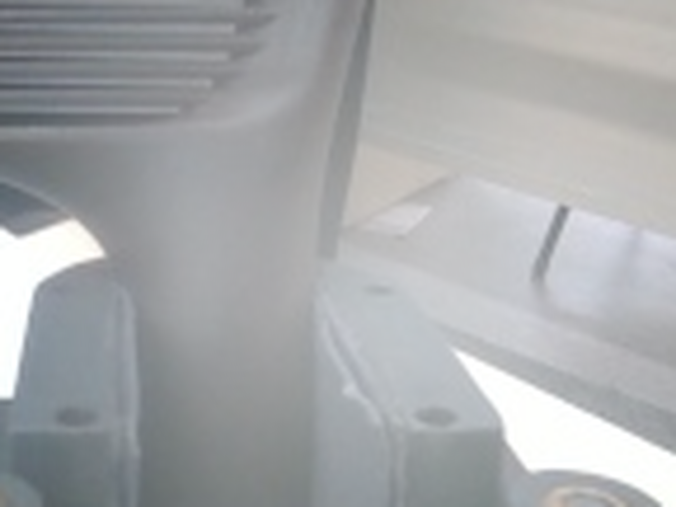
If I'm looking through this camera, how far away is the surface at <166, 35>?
3.3in
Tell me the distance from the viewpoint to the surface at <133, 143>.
3.3in
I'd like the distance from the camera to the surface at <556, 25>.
58.5in
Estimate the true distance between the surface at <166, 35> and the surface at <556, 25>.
57.6in
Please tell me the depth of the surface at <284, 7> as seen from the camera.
3.4in
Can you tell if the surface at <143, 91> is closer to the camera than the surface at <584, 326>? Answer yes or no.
yes
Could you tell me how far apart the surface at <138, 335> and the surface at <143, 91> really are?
0.8in
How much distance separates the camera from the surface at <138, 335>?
3.5in
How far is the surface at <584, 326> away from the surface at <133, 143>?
69.2in
